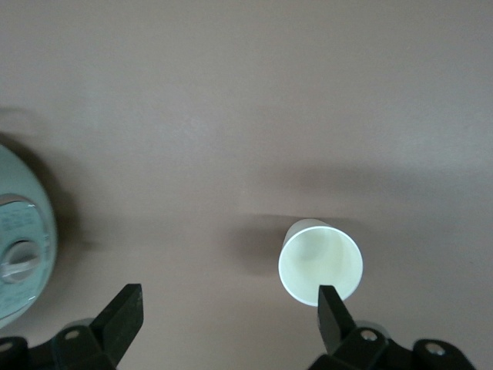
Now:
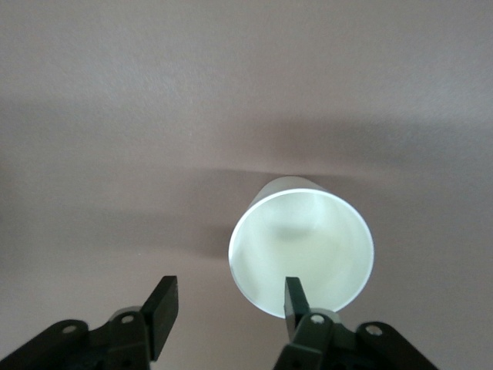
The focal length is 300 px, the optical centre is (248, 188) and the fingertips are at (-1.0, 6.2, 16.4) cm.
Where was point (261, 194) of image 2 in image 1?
[291, 232]
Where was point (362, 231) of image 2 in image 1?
[356, 256]
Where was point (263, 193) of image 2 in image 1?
[292, 231]
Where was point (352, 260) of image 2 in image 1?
[347, 276]
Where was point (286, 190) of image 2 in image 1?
[308, 228]
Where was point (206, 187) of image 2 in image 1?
[253, 228]
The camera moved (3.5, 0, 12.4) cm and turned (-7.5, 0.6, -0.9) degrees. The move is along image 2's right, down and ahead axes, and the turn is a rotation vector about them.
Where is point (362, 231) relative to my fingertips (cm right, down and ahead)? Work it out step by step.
In image 1: (356, 256)
Lens distortion: small, but the shift is too small to rely on once the turn is undone
Depth: about 16.0 cm
Right of the camera = (x - centre x) * depth / focal length = (362 - 248) * 16.0 / 300 = 6.1 cm
Down from the camera = (y - centre y) * depth / focal length = (231 - 188) * 16.0 / 300 = 2.3 cm
From the fingertips = (right, down, depth) - fingertips = (6.1, 2.3, 16.0) - (-1.0, 6.2, 16.4) = (7.1, -3.9, -0.4) cm
Between the fingers? no
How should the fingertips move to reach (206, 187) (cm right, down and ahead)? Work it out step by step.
In image 1: (253, 228)
Lens distortion: small
Without the rotation = (253, 228) rotated by (7.5, -0.6, 0.9) degrees = (250, 189)
Parallax in x = 250 - 206 = 44 px
Pixels from centre = 250 - 248 = 2 px
Depth = (focal length * move right - pixels from centre * move ahead) / parallax = (300 * 3.5 - 2 * 12.4) / 44 = (1050 - 24.8) / 44 = 1025.2 / 44 = 23.3 cm
Right of the camera = (x - centre x) * depth / focal length = (206 - 248) * 23.3 / 300 = -3.3 cm
Down from the camera = (y - centre y) * depth / focal length = (187 - 188) * 23.3 / 300 = -0.1 cm
From the fingertips = (right, down, depth) - fingertips = (-3.3, -0.1, 23.3) - (-1.0, 6.2, 16.4) = (-2.3, -6.3, 6.9) cm
Between the fingers? no
